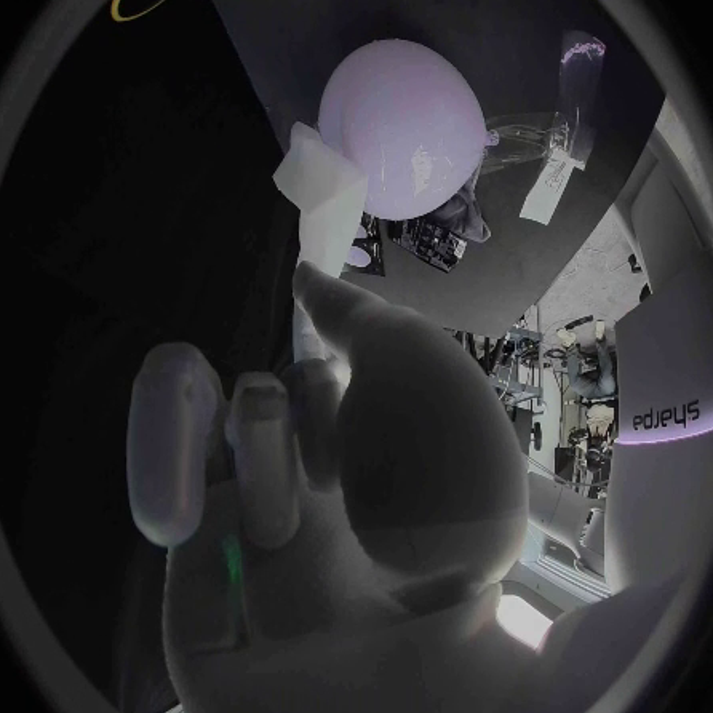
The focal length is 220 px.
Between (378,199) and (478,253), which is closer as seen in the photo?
(378,199)

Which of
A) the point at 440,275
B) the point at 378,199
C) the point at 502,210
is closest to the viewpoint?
the point at 378,199

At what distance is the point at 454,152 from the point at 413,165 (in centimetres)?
4.1

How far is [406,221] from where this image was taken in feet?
1.181

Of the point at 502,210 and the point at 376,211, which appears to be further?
the point at 502,210

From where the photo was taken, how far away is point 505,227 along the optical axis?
32.4 centimetres

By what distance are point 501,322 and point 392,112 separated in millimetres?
641

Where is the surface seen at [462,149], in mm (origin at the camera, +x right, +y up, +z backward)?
(97, 149, -146)

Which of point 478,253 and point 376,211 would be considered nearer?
point 376,211

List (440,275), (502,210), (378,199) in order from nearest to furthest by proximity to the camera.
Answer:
(378,199) → (502,210) → (440,275)

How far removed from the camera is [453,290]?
54.5cm

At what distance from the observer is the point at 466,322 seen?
66.5cm

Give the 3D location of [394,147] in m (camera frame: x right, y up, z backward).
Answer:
(0.032, 0.138, -0.145)

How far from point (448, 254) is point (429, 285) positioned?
0.201 meters

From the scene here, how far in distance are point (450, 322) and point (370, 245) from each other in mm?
376

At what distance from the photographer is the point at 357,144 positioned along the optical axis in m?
0.151

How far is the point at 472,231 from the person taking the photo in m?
0.331

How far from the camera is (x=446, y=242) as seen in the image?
0.344 m

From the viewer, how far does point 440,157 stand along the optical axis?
14.9 cm

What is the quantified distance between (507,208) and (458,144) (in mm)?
239

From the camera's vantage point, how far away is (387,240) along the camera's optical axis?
1.522 feet

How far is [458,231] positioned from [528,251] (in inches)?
6.58

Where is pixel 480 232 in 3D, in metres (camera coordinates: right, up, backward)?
(0.225, 0.178, -0.327)
